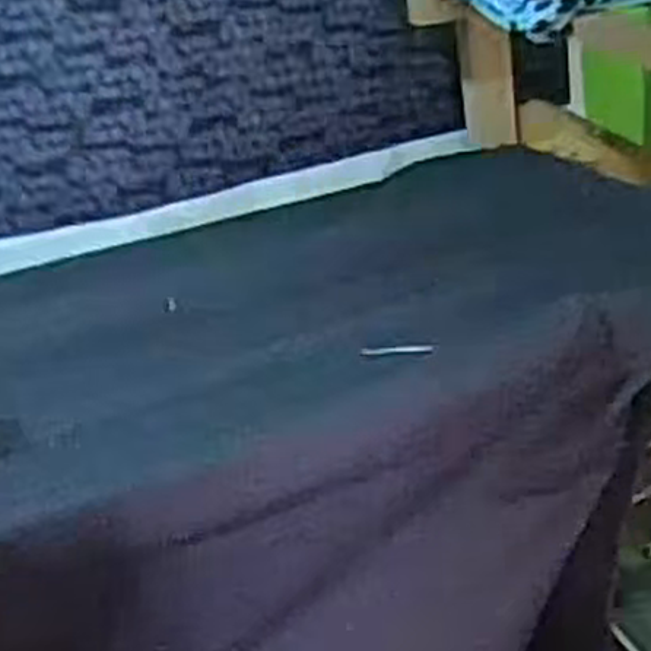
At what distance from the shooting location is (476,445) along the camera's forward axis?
98.8cm

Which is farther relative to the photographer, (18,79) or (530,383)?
(18,79)

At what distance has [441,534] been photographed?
102.0 centimetres

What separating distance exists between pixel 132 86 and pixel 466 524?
0.671 metres

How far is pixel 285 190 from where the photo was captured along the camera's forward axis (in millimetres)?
1452

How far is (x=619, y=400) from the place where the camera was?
1.000 meters

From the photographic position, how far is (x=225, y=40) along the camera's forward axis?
1.394m

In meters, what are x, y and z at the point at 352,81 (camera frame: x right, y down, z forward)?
(0.035, -0.299, 1.446)

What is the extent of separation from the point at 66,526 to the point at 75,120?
23.29 inches

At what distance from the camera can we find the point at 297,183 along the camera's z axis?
146.0 centimetres

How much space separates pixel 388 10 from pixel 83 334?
1.859ft

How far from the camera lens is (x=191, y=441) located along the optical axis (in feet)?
3.142

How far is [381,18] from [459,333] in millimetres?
604

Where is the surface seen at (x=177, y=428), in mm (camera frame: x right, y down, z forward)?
(-120, 85, 957)

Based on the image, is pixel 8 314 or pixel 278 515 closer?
pixel 278 515

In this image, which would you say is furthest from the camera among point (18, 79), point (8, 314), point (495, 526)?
point (18, 79)

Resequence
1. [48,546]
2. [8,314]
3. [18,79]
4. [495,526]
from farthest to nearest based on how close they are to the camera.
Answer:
[18,79] > [8,314] > [495,526] > [48,546]

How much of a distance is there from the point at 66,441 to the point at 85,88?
21.95 inches

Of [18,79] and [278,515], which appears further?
[18,79]

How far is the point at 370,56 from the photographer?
1441 mm

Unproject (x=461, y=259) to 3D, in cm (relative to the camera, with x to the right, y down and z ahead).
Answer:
(13.8, -6.7, 116.5)

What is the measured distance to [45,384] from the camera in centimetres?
99.6

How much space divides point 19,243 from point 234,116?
0.292 metres
